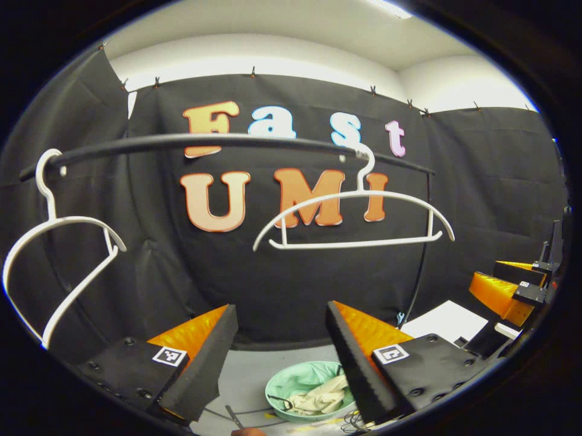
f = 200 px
farther from camera (the black rail near (207, 143) vs the point at (196, 203)) ... The point at (196, 203)
farther from camera (the point at (276, 327) vs the point at (163, 148)) ... The point at (276, 327)
farther from camera (the point at (156, 318) vs the point at (170, 336)) ... The point at (156, 318)
